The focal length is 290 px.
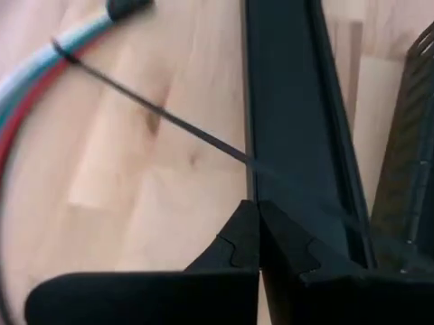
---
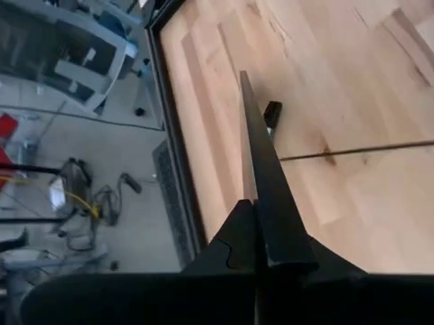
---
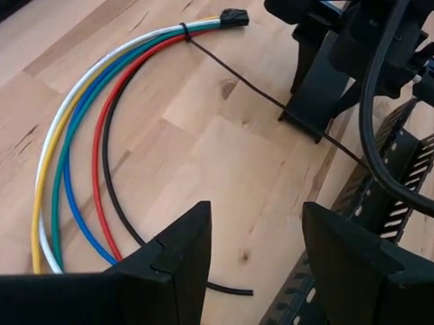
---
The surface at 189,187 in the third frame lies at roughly 272 mm from the camera.
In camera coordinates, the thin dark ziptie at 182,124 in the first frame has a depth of 201 mm.
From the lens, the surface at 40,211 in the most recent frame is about 238 mm away.
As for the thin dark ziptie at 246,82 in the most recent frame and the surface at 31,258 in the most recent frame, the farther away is the thin dark ziptie at 246,82 in the most recent frame.
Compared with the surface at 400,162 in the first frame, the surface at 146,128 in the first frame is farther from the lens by 35 mm.
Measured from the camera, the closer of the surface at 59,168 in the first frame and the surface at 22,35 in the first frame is the surface at 59,168 in the first frame.
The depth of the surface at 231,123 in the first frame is 200 mm.
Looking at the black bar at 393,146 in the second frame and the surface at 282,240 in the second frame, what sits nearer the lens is the surface at 282,240 in the second frame.
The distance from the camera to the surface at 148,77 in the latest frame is 307 mm.
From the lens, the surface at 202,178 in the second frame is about 482 mm away.
